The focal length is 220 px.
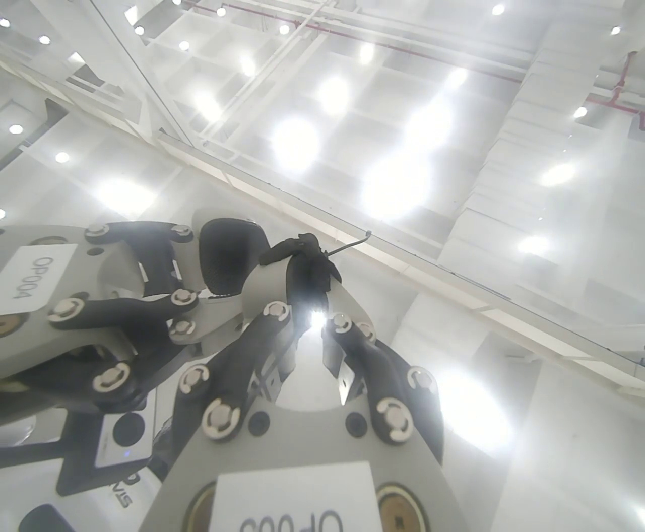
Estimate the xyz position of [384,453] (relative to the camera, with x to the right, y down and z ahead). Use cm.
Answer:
(2.0, 5.1, 6.1)

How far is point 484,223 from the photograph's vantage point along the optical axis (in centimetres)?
243.8

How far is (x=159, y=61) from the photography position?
4.26 metres

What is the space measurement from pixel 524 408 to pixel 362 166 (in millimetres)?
3768

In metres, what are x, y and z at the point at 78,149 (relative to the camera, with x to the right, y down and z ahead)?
(-4.589, -2.276, 4.450)

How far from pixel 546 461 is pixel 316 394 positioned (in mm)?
2459

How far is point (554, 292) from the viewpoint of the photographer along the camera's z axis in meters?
2.77

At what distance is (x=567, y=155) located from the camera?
2.76 metres

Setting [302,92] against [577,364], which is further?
[302,92]

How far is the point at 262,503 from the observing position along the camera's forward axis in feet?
0.16

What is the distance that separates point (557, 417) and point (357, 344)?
3967 millimetres

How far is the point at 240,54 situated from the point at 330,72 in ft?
6.36

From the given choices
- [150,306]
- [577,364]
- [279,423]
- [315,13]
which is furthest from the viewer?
[315,13]

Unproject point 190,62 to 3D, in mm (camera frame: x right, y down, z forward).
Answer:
(-2294, -3882, 4319)

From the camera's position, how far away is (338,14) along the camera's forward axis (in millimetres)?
4229

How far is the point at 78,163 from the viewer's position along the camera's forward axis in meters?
4.37

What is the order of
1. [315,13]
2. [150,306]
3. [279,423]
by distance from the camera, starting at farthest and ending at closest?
[315,13] → [150,306] → [279,423]

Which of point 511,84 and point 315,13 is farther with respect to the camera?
point 315,13

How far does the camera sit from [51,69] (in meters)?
3.97

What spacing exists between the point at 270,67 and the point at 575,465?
6511 mm

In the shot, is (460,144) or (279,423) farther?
(460,144)

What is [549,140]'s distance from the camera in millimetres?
2828

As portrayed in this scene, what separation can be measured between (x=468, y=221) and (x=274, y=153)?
9.538 ft
